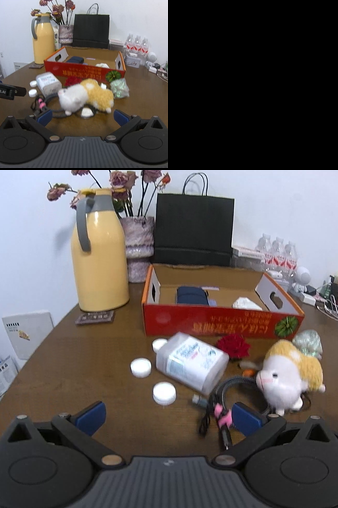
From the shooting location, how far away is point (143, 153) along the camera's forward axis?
0.034 m

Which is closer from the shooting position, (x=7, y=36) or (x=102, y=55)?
(x=102, y=55)

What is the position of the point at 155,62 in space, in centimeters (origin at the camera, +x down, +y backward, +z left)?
(-18.7, -62.2, -59.7)

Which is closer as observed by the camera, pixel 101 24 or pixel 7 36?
pixel 101 24

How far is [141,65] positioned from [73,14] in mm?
684

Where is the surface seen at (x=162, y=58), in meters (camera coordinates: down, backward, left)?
(-0.218, -0.586, -0.660)

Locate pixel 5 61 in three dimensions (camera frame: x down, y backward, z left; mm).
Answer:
(-379, -1157, 1274)

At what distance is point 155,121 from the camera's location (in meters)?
0.071

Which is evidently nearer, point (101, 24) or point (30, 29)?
point (101, 24)

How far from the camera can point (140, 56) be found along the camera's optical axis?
61.7cm

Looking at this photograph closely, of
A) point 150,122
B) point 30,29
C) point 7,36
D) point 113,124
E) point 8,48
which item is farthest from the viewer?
point 8,48

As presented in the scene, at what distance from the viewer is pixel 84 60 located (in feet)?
1.751

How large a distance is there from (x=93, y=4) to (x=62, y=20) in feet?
0.915

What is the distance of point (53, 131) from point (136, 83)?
0.380 metres

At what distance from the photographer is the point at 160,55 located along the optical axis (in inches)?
23.00

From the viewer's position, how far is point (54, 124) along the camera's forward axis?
0.200 meters

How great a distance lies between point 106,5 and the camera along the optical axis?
535 millimetres

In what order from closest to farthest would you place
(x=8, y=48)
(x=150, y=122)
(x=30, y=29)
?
(x=150, y=122)
(x=30, y=29)
(x=8, y=48)

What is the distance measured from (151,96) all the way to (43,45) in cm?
58.9

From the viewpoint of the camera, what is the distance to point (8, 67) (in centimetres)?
119.7

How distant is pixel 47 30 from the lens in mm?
459

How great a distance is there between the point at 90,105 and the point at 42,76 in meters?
0.185

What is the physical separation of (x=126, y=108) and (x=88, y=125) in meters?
0.128
